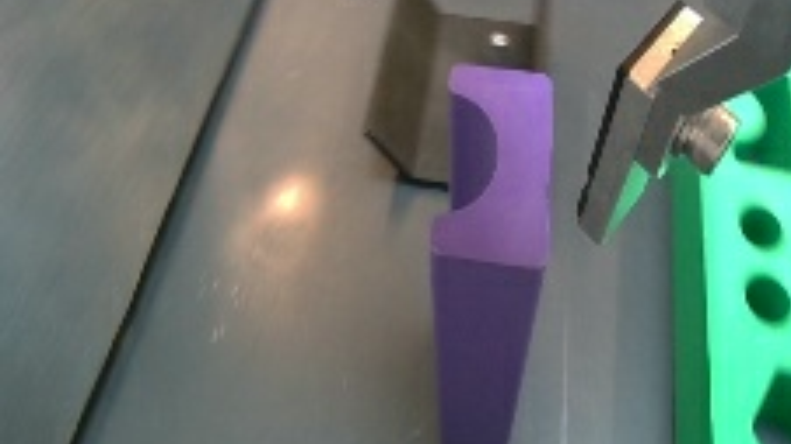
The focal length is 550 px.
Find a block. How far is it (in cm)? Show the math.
Position in the image: (491, 246)
Opposite edges: (431, 262), (543, 265)
Size in the image = sqrt((543 - 431)^2 + (265 - 262)^2) = 112 px
Real size ≈ 3.3 cm
Depth = focal length * real size / size in the image = 550 * 3.3 / 112 = 16.2 cm
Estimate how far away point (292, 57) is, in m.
0.41
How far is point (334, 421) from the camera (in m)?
0.29
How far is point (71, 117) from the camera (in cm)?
31.2
